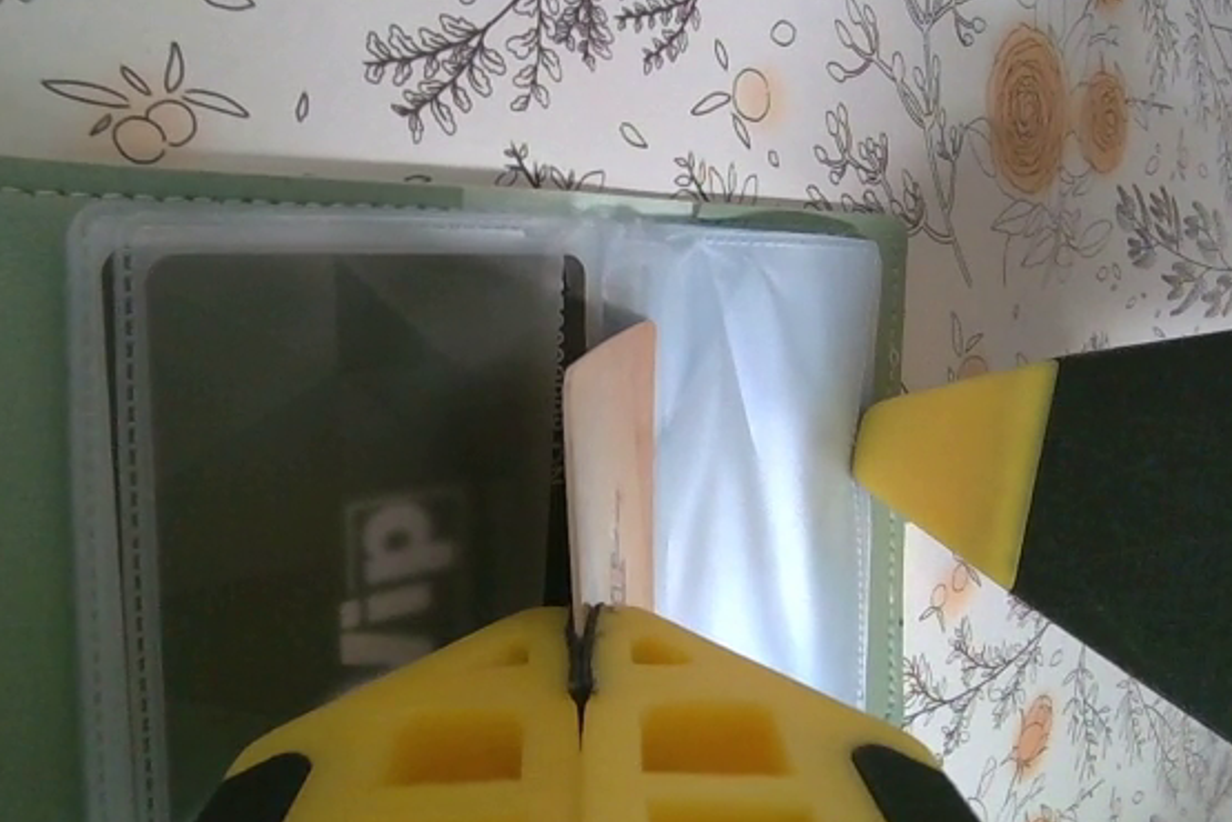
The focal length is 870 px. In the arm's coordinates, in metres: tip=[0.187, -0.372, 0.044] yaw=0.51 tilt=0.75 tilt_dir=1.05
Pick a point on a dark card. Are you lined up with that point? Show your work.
Dark card: pixel (334, 514)
Spot straight below the gripper: (452, 583)
Gap right in the image: about -0.015 m
Gap up in the image: about 0.012 m
Image right, in the arm's axes = (cos(yaw), sin(yaw)) = (cos(0.51), sin(0.51)) = (0.873, 0.488)
Image up, in the arm's axes = (-sin(yaw), cos(yaw)) = (-0.488, 0.873)
Move = gap right * image right + gap up * image up = -0.015 * (0.873, 0.488) + 0.012 * (-0.488, 0.873) = (-0.019, 0.003) m
New position = tip + move = (0.187, -0.372) + (-0.019, 0.003) = (0.168, -0.369) m
Distance to move = sqrt((-0.019)^2 + 0.003^2) = 0.019 m
Lined up (within 0.02 m)? 0.019 < 0.02, so yes
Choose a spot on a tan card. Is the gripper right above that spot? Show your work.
Tan card: pixel (611, 447)
Spot straight below the gripper: (452, 583)
Gap right in the image: about 0.013 m
Gap up in the image: about 0.019 m
Image right, in the arm's axes = (cos(yaw), sin(yaw)) = (cos(0.51), sin(0.51)) = (0.873, 0.488)
Image up, in the arm's axes = (-sin(yaw), cos(yaw)) = (-0.488, 0.873)
Move = gap right * image right + gap up * image up = 0.013 * (0.873, 0.488) + 0.019 * (-0.488, 0.873) = (0.002, 0.023) m
New position = tip + move = (0.187, -0.372) + (0.002, 0.023) = (0.189, -0.349) m
Distance to move = sqrt(0.002^2 + 0.023^2) = 0.023 m
Lined up (within 0.02 m)? 0.023 >= 0.02, so no
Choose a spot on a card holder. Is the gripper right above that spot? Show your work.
Card holder: pixel (1, 469)
Spot straight below the gripper: (452, 583)
Gap right in the image: about -0.049 m
Gap up in the image: about 0.023 m
Image right, in the arm's axes = (cos(yaw), sin(yaw)) = (cos(0.51), sin(0.51)) = (0.873, 0.488)
Image up, in the arm's axes = (-sin(yaw), cos(yaw)) = (-0.488, 0.873)
Move = gap right * image right + gap up * image up = -0.049 * (0.873, 0.488) + 0.023 * (-0.488, 0.873) = (-0.054, -0.004) m
New position = tip + move = (0.187, -0.372) + (-0.054, -0.004) = (0.133, -0.376) m
Distance to move = sqrt((-0.054)^2 + (-0.004)^2) = 0.054 m
Lined up (within 0.02 m)? 0.054 >= 0.02, so no
